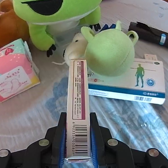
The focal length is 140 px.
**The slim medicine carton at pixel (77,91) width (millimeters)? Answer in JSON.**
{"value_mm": 18}

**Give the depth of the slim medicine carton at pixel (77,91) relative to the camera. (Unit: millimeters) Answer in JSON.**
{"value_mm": 119}

